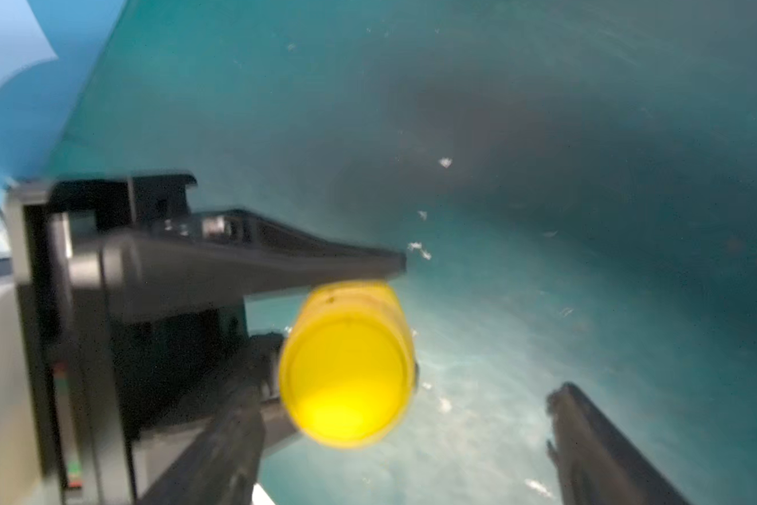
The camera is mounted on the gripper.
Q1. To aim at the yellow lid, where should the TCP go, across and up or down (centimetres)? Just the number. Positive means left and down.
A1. [+1.3, -1.6]

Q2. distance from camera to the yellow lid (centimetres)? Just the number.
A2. 9.0

